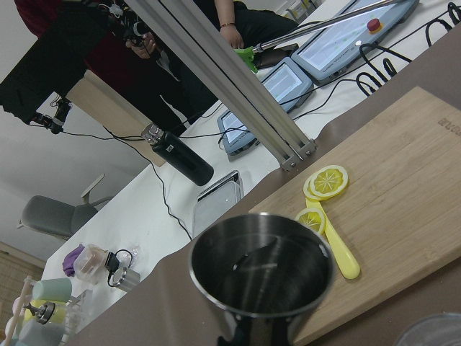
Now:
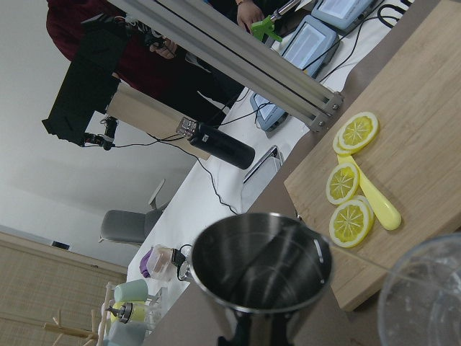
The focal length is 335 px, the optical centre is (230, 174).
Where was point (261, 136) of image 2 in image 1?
[223, 157]
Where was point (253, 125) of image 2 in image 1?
[216, 144]
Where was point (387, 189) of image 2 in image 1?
[349, 241]
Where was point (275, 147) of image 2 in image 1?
[236, 172]
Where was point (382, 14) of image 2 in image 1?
[360, 79]
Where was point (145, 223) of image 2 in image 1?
[74, 216]
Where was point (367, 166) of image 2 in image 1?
[333, 215]
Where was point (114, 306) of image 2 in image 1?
[32, 304]
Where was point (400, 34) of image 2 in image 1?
[376, 104]
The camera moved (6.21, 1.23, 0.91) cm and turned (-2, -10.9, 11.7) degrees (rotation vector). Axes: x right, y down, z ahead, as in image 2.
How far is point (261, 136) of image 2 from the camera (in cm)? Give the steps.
Match in image 1: (223, 157)
Lens distortion: small
Without the rotation = (223, 157) rotated by (2, 10.9, -11.7) degrees = (282, 140)
Parallax in x = 282 - 261 = 21 px
Pixels from centre = 282 - 230 = 52 px
Depth = (focal length · move right - pixels from centre · move ahead) / parallax = (335 · 6.21 - 52 · 0.91) / 21 = (2080.35 - 47.32) / 21 = 2033.03 / 21 = 96.8 cm
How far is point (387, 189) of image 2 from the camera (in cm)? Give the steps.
Match in image 1: (349, 241)
Lens distortion: small
Without the rotation = (349, 241) rotated by (2, 10.9, -11.7) degrees = (437, 200)
Parallax in x = 437 - 387 = 50 px
Pixels from centre = 437 - 230 = 207 px
Depth = (focal length · move right - pixels from centre · move ahead) / parallax = (335 · 6.21 - 207 · 0.91) / 50 = (2080.35 - 188.37) / 50 = 1891.98 / 50 = 37.8 cm
